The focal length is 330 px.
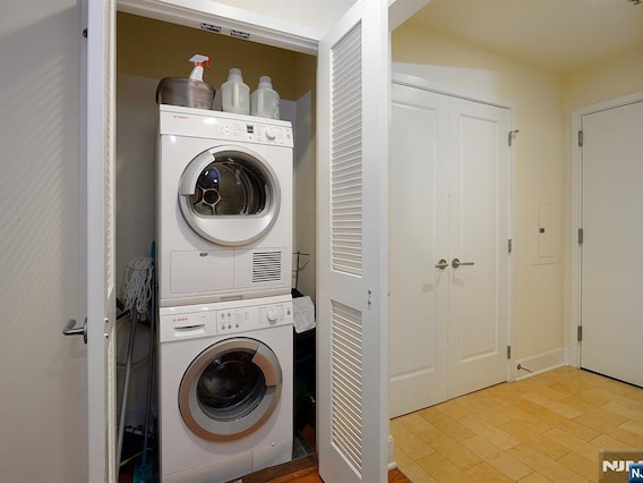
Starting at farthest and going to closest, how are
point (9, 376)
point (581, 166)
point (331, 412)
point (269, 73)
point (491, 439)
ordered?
point (581, 166), point (269, 73), point (491, 439), point (331, 412), point (9, 376)

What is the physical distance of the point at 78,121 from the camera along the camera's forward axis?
1.15m

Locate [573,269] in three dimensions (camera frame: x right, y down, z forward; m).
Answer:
(2.16, 0.24, 2.91)

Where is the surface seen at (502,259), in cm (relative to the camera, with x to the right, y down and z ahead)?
(136, 13, 254)

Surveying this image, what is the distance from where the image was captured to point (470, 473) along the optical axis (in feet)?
5.37

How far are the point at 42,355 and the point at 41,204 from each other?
534 mm

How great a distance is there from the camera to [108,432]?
0.87 metres

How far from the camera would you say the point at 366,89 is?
1178 mm

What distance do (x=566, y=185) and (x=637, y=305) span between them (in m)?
1.07

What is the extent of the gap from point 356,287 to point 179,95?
1.19 metres

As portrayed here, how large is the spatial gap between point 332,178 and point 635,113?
2613 mm

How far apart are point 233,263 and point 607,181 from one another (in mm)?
2972

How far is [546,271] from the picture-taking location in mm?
2844

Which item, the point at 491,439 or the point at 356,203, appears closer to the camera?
the point at 356,203

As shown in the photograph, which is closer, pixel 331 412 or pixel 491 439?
pixel 331 412

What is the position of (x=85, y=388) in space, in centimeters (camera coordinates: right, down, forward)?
(-88, 55, 120)

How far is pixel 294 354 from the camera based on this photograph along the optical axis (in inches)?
75.1

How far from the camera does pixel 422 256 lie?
217 cm

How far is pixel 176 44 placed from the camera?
6.50 ft

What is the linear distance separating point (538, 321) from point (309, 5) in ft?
9.36

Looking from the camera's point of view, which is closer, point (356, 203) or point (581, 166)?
point (356, 203)

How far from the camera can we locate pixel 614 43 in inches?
97.2

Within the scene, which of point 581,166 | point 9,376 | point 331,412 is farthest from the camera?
point 581,166
